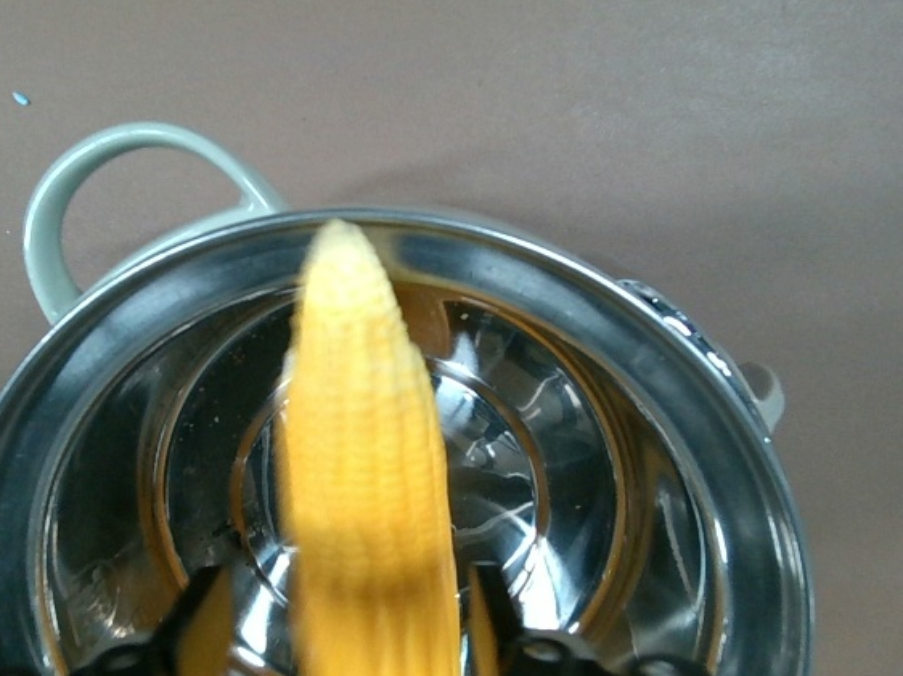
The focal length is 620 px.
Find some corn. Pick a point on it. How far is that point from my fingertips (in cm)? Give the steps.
Where the fingertips would meet: at (351, 586), depth ~ 16.4 cm
Corn: at (367, 501), depth ~ 16.8 cm
Ahead = object depth - fingertip depth = 16.8 - 16.4 = 0.4 cm
Right of the fingertips ~ 0.4 cm
Down from the fingertips ~ -2.2 cm
Total distance = sqrt(ahead**2 + right**2 + down**2) = sqrt(0.4**2 + 0.4**2 + (-2.2)**2) = 2.3 cm
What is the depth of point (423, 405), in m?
0.17
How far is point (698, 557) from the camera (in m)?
0.18
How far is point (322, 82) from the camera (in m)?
0.26
